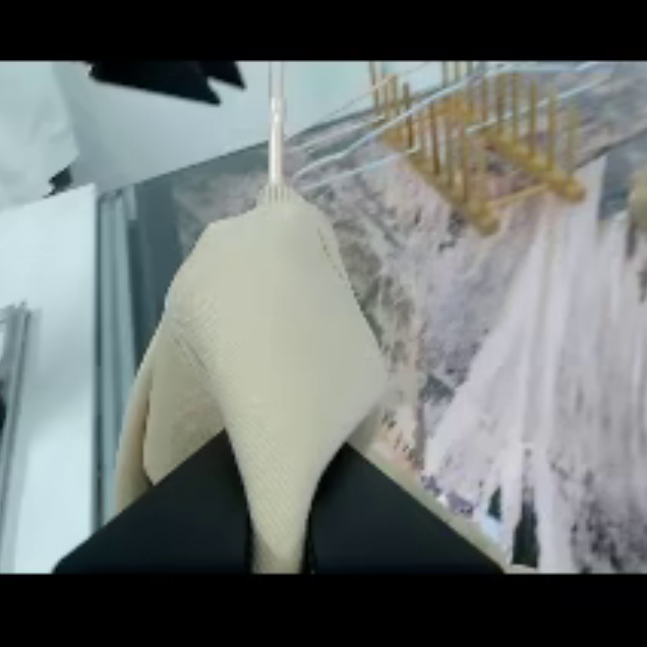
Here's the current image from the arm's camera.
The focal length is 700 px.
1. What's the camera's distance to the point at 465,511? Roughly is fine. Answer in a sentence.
From the look of it, the point at 465,511 is 51 cm from the camera.
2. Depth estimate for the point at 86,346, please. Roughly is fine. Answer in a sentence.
The point at 86,346 is at a depth of 78 cm.
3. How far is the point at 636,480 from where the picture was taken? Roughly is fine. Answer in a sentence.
From where the picture was taken, the point at 636,480 is about 51 cm away.
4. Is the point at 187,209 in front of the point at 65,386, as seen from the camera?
nope
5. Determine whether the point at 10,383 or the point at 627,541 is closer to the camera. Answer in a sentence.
Of the point at 10,383 and the point at 627,541, the shallower in depth is the point at 627,541.
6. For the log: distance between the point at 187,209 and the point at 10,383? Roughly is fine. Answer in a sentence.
The 3D distance between the point at 187,209 and the point at 10,383 comes to 40 cm.
